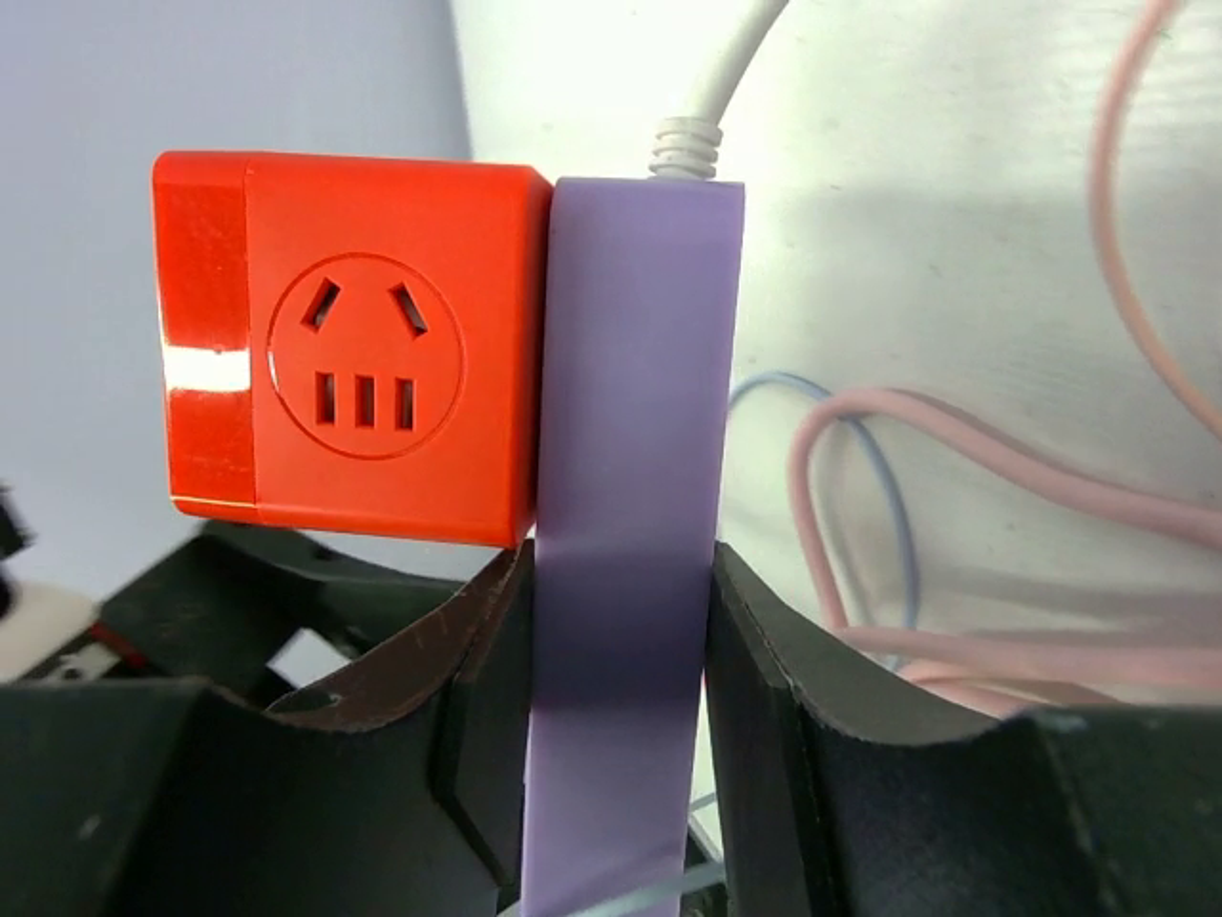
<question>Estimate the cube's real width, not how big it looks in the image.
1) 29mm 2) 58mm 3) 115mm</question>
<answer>2</answer>
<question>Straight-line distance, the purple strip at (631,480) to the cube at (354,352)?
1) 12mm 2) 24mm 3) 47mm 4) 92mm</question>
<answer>3</answer>
